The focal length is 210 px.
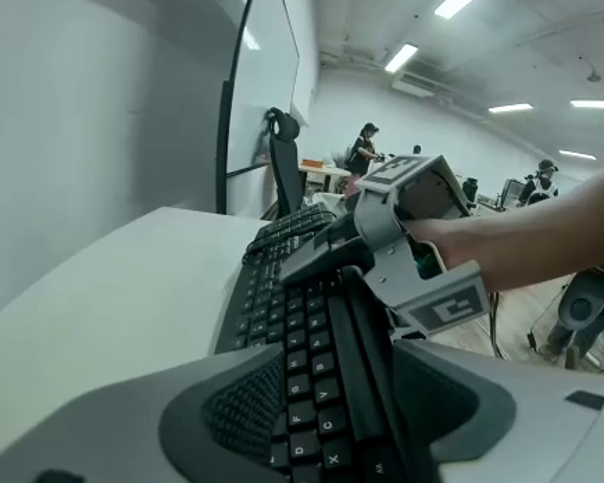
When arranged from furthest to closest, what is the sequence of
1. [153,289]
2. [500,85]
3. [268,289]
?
[500,85], [153,289], [268,289]

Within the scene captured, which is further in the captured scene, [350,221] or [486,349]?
[486,349]

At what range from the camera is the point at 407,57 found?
2.67 meters

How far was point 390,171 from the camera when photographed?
17.1cm

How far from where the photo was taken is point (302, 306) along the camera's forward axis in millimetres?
193

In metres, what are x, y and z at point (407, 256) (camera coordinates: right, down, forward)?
(0.066, 0.009, 0.121)

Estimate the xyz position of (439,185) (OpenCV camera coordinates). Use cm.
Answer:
(12.0, -5.1, 15.9)

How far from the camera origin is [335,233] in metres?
0.19

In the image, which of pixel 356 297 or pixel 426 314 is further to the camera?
pixel 356 297

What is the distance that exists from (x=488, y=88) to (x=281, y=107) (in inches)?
201.98

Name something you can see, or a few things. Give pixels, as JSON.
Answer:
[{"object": "keyboard", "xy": [322, 367]}, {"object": "desk", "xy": [100, 294]}]

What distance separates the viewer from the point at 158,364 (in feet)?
0.62

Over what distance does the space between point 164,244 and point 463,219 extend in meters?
0.49

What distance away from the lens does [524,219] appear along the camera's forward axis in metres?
0.09

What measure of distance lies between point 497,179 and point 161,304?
701.9 centimetres

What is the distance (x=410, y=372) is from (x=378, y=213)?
0.331ft

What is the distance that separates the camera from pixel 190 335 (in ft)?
0.76

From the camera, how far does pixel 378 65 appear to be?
3659 mm
